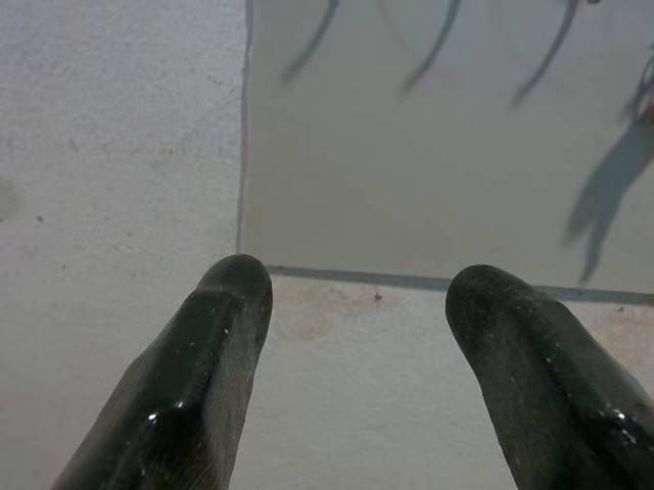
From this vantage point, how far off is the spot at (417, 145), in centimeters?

Roughly 25 centimeters

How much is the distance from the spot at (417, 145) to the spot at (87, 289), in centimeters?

Roughly 24 centimeters

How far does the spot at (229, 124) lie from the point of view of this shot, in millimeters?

Roughly 247 millimeters

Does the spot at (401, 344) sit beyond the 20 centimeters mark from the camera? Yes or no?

Yes

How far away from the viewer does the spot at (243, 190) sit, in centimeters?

Roughly 26 centimeters

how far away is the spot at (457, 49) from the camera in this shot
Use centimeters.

Roughly 23 centimeters

